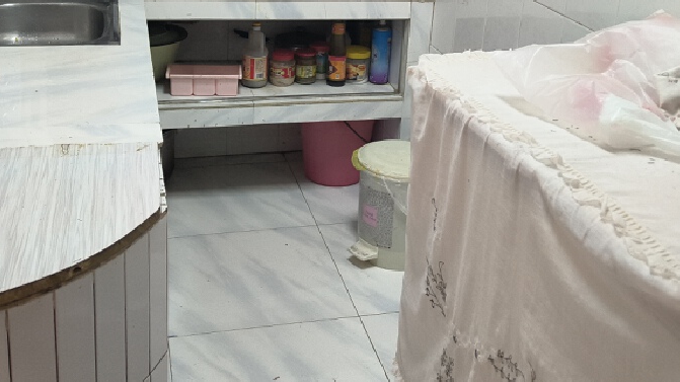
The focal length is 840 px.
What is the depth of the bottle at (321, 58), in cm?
293.8
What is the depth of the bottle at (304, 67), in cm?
280.7
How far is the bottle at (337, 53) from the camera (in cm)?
276.0
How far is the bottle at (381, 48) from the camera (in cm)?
282.8
